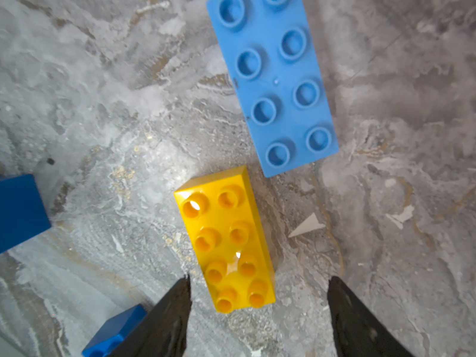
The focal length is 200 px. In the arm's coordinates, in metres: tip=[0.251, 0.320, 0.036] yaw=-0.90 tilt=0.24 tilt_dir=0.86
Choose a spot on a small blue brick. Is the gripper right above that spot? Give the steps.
Small blue brick: at (260, 29)
Where the gripper would land: (262, 284)
Offset right in the image ≈ -0.001 m
Offset up in the image ≈ 0.103 m
Image right, in the arm's axes = (cos(yaw), sin(yaw)) = (cos(-0.90), sin(-0.90)) = (0.622, -0.783)
Image up, in the arm's axes = (-sin(yaw), cos(yaw)) = (0.783, 0.622)
Move = offset right · image right + offset up · image up = -0.001 · (0.622, -0.783) + 0.103 · (0.783, 0.622) = (0.080, 0.065) m
Target = tip + move = (0.251, 0.320) + (0.080, 0.065) = (0.331, 0.385) m
Distance to move = √(0.080² + 0.065²) = 0.103 m
Lined up (within 0.02 m)? 0.103 ≥ 0.02, so no
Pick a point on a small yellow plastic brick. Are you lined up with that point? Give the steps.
Small yellow plastic brick: at (215, 198)
Where the gripper would land: (262, 284)
Offset right in the image ≈ -0.022 m
Offset up in the image ≈ 0.042 m
Image right, in the arm's axes = (cos(yaw), sin(yaw)) = (cos(-0.90), sin(-0.90)) = (0.622, -0.783)
Image up, in the arm's axes = (-sin(yaw), cos(yaw)) = (0.783, 0.622)
Move = offset right · image right + offset up · image up = -0.022 · (0.622, -0.783) + 0.042 · (0.783, 0.622) = (0.019, 0.043) m
Target = tip + move = (0.251, 0.320) + (0.019, 0.043) = (0.270, 0.363) m
Distance to move = √(0.019² + 0.043²) = 0.047 m
Lined up (within 0.02 m)? 0.047 ≥ 0.02, so no
